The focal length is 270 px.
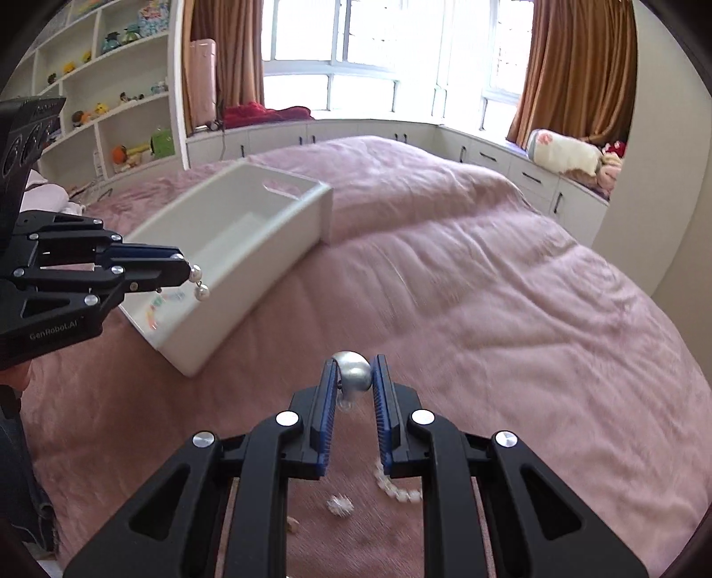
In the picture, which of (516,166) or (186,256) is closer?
(186,256)

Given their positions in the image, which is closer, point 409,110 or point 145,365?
point 145,365

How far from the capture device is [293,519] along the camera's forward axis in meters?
0.171

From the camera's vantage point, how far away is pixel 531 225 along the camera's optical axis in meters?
0.543

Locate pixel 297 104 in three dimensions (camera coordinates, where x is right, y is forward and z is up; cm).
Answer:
(-47.3, 175.8, 152.9)

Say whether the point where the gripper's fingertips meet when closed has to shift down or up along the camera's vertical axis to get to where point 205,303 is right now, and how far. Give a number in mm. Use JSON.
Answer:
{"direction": "up", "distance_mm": 29}

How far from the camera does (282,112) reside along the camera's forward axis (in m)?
1.298

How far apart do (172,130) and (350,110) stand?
1.670 m

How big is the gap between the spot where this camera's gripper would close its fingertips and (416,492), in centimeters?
15.8

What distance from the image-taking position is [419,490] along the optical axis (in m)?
0.192

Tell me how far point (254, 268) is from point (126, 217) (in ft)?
2.263

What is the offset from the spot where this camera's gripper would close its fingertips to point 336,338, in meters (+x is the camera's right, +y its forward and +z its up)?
(-0.023, 0.169, -0.011)

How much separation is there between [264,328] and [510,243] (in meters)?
0.461

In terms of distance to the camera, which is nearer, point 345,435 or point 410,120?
point 345,435

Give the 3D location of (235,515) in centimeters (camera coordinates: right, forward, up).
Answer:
(-2.5, 3.8, -4.5)

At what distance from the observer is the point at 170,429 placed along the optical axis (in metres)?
0.205

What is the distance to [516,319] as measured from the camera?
0.337 m

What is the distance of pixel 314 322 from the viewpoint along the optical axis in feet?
1.015

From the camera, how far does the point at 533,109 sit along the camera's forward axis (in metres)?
1.300

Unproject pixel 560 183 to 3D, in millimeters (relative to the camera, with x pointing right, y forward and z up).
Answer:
(1142, 1122, 630)

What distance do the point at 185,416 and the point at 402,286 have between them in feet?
1.003

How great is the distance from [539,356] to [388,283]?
8.99 inches

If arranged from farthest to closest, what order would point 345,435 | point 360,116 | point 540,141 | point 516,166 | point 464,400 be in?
point 360,116, point 516,166, point 540,141, point 464,400, point 345,435

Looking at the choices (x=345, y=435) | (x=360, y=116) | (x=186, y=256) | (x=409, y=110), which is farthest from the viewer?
(x=409, y=110)

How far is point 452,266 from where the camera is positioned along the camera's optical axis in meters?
0.393

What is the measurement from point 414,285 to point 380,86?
2.483 metres

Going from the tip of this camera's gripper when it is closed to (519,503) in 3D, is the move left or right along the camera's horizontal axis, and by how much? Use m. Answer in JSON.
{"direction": "right", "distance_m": 0.034}
